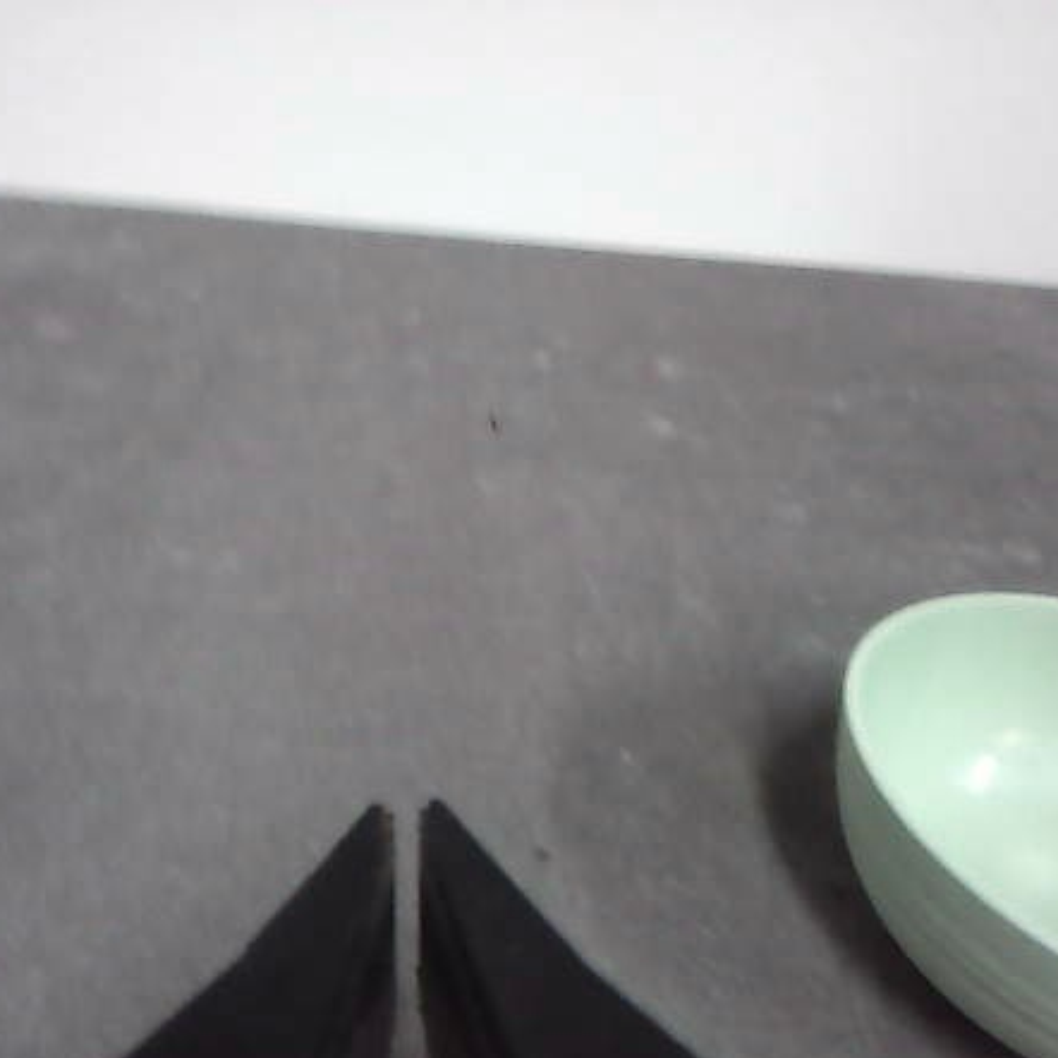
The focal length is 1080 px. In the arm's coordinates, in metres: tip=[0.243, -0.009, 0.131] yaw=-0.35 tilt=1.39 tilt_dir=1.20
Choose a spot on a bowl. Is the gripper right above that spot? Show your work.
Bowl: at (999, 712)
Where the gripper would land: below the picture
Offset right in the picture ≈ 0.165 m
Offset up in the picture ≈ 0.141 m
Picture right, in the arm's axes = (cos(yaw), sin(yaw)) = (cos(-0.35), sin(-0.35)) = (0.939, -0.343)
Picture up, in the arm's axes = (-sin(yaw), cos(yaw)) = (0.343, 0.939)
Move = offset right × picture right + offset up × picture up = 0.165 × (0.939, -0.343) + 0.141 × (0.343, 0.939) = (0.203, 0.076) m
New position = tip + move = (0.243, -0.009) + (0.203, 0.076) = (0.446, 0.067) m
Length of the move = √(0.203² + 0.076²) = 0.217 m
Lined up (within 0.02 m)? 0.217 ≥ 0.02, so no
